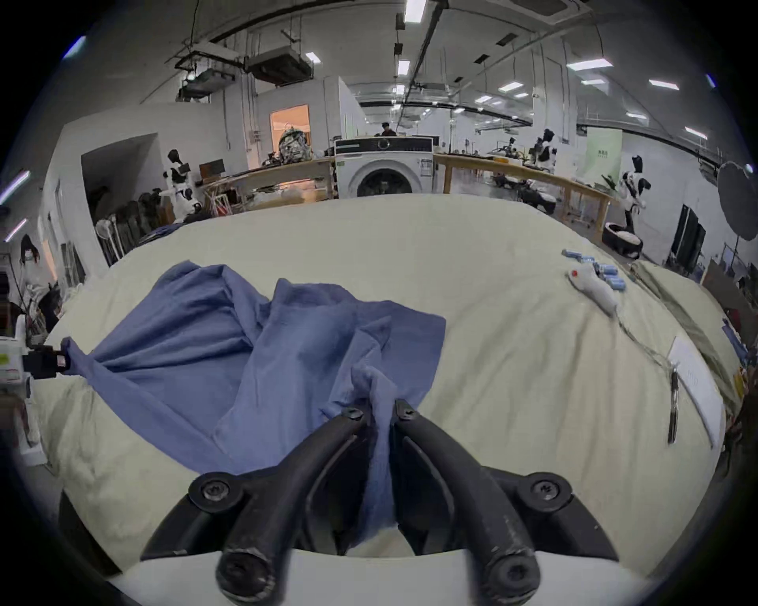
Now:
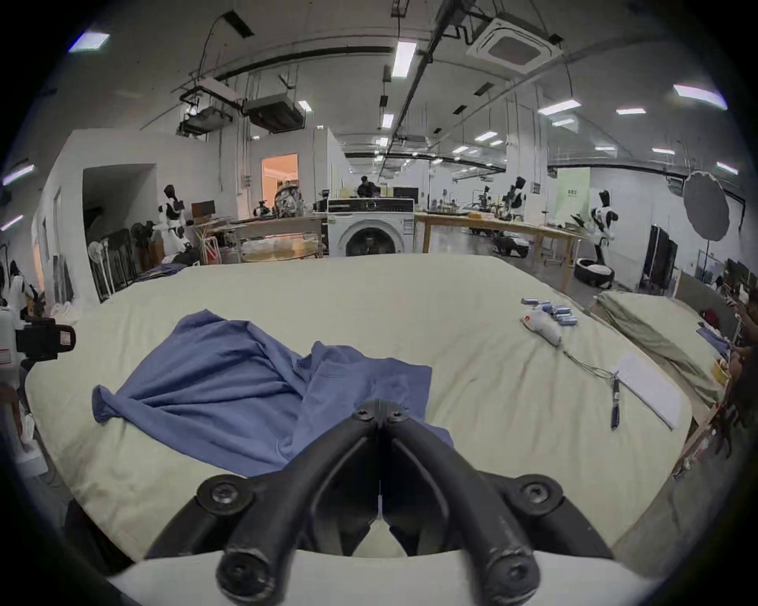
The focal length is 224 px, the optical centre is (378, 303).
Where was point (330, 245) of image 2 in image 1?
[340, 188]
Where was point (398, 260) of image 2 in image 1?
[415, 200]
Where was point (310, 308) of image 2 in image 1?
[299, 251]
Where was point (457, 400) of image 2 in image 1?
[486, 384]
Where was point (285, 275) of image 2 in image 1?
[281, 218]
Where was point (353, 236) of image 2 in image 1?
[365, 178]
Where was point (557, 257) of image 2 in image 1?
[584, 218]
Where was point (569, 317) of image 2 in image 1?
[617, 280]
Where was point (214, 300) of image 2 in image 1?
[203, 252]
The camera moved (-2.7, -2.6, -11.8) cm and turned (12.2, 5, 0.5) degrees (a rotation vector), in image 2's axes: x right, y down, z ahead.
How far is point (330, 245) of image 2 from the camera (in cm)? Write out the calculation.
In image 1: (340, 188)
Lens distortion: too large to triangulate
Depth ~ 148.5 cm
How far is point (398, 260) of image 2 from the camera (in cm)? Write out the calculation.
In image 1: (415, 200)
Lens distortion: too large to triangulate
Depth ~ 93.8 cm
